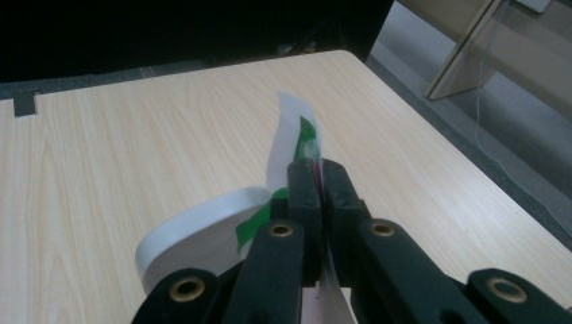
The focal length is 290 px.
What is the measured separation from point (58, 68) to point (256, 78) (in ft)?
2.02

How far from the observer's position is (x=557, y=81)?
1.20 m

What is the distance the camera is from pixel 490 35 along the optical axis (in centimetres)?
132.9

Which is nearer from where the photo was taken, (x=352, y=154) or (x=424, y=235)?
(x=424, y=235)

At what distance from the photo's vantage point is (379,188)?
0.38 metres

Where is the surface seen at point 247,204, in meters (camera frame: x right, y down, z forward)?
(-0.017, 0.019, 0.131)

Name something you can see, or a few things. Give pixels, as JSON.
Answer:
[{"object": "white strip", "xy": [293, 132]}]

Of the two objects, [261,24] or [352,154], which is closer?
[352,154]

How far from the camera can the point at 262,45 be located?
109.1cm

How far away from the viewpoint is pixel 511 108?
5.767 feet

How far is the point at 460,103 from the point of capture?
169.6cm

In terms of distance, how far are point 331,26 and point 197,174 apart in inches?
46.06

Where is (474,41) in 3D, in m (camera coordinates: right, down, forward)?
(0.895, -0.571, 1.379)

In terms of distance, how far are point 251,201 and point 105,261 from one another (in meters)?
0.22

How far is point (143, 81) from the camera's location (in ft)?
1.43

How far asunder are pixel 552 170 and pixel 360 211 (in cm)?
191.4

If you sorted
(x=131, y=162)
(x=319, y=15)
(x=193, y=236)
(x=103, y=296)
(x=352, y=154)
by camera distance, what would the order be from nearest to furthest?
(x=193, y=236), (x=103, y=296), (x=131, y=162), (x=352, y=154), (x=319, y=15)

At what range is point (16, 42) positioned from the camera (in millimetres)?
664
